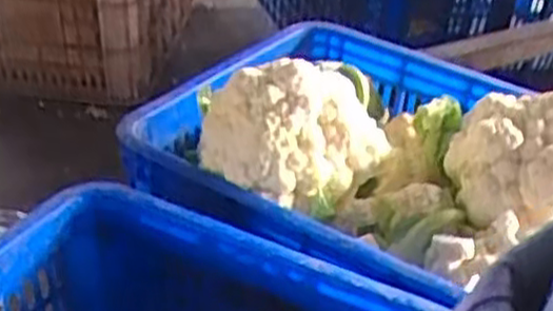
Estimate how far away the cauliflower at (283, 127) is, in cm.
72.5
